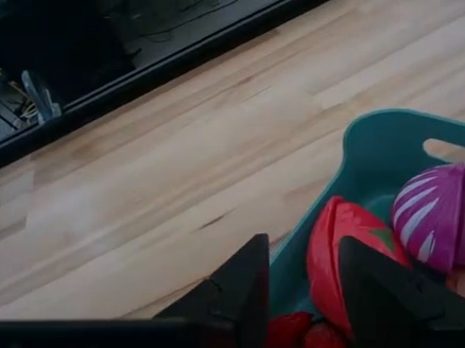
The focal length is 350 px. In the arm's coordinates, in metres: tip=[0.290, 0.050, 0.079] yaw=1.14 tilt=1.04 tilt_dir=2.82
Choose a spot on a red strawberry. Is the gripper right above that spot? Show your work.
Red strawberry: pixel (289, 325)
Spot straight below the gripper: (317, 312)
Gap right in the image ≈ -0.014 m
Gap up in the image ≈ -0.001 m
Image right, in the arm's axes = (cos(yaw), sin(yaw)) = (cos(1.14), sin(1.14)) = (0.418, 0.909)
Image up, in the arm's axes = (-sin(yaw), cos(yaw)) = (-0.909, 0.418)
Move = gap right × image right + gap up × image up = -0.014 × (0.418, 0.909) + (-0.001) × (-0.909, 0.418) = (-0.005, -0.013) m
Goal = tip + move = (0.290, 0.050) + (-0.005, -0.013) = (0.285, 0.037) m
Distance to move = √((-0.005)² + (-0.013)²) = 0.014 m
Lined up (within 0.02 m)? 0.014 < 0.02, so yes
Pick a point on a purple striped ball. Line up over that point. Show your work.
Purple striped ball: pixel (462, 206)
Spot straight below the gripper: (317, 312)
Gap right in the image ≈ 0.064 m
Gap up in the image ≈ 0.029 m
Image right, in the arm's axes = (cos(yaw), sin(yaw)) = (cos(1.14), sin(1.14)) = (0.418, 0.909)
Image up, in the arm's axes = (-sin(yaw), cos(yaw)) = (-0.909, 0.418)
Move = gap right × image right + gap up × image up = 0.064 × (0.418, 0.909) + 0.029 × (-0.909, 0.418) = (0.000, 0.070) m
Goal = tip + move = (0.290, 0.050) + (0.000, 0.070) = (0.290, 0.120) m
Distance to move = √(0.000² + 0.070²) = 0.070 m
Lined up already (within 0.02 m)? 0.070 ≥ 0.02, so no
